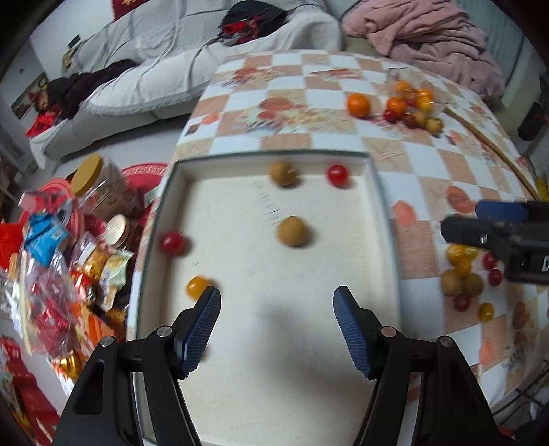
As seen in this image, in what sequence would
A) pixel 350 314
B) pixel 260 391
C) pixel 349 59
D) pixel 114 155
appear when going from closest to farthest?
pixel 350 314, pixel 260 391, pixel 349 59, pixel 114 155

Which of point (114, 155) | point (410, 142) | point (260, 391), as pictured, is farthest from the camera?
point (114, 155)

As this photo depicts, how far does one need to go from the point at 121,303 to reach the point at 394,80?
2.154 feet

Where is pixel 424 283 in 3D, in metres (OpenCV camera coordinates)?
(0.145, 0.048, 0.168)

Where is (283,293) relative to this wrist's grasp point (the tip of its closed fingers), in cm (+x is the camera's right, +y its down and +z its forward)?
(0.6, 1.5, 4.1)

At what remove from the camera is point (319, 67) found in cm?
34.0

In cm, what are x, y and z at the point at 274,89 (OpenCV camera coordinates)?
(-0.3, -25.4, 30.7)

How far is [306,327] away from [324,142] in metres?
0.212

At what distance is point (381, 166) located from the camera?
0.225 m

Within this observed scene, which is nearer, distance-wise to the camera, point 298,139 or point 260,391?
point 260,391

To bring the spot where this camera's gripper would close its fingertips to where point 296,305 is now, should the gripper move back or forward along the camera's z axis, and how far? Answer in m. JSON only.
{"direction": "forward", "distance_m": 0.036}

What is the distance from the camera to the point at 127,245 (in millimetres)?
378

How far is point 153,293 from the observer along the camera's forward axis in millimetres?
163

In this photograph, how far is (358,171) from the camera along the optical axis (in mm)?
212

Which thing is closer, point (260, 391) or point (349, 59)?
point (260, 391)

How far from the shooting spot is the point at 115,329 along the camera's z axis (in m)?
0.284

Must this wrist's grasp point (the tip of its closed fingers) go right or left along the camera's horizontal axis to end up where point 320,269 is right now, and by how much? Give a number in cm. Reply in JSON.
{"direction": "right", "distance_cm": 3.8}

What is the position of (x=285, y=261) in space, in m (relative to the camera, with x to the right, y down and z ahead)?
(0.008, 0.023, 0.183)

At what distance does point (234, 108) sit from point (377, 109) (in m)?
0.230

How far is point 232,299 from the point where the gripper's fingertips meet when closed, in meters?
0.060

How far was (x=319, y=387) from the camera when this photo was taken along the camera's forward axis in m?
0.136

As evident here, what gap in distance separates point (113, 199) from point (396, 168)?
0.531 meters

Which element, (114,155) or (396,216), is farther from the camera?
(114,155)

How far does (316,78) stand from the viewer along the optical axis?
1.045 feet

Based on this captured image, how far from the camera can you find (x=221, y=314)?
0.549ft

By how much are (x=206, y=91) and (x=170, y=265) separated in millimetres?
345

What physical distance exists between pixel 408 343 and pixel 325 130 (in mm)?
264
